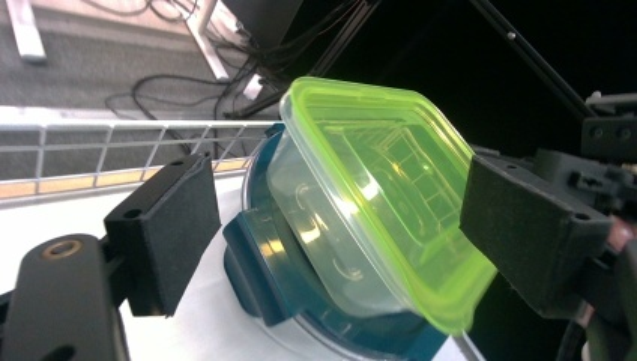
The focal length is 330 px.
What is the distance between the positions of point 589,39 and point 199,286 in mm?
1357

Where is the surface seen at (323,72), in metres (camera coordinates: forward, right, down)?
(1.526, 0.024, -0.504)

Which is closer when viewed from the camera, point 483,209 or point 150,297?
point 150,297

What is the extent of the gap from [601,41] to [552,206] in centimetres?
133.0

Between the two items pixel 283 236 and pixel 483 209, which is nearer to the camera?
pixel 483 209

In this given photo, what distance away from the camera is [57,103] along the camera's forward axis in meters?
1.06

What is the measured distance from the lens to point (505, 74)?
1156 mm

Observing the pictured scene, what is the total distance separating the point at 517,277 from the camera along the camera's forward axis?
0.09 metres

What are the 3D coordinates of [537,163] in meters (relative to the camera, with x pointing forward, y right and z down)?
(0.184, 0.124, -0.010)

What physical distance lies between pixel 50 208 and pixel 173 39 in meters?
1.70

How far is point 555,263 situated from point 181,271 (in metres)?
0.09

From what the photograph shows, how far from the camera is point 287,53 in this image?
1.66 metres

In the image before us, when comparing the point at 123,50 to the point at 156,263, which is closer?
the point at 156,263

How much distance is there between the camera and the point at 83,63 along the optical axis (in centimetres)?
120.6

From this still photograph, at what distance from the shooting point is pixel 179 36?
1.65 metres

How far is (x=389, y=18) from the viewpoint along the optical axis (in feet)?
4.41

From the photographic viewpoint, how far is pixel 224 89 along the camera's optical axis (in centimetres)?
161.2
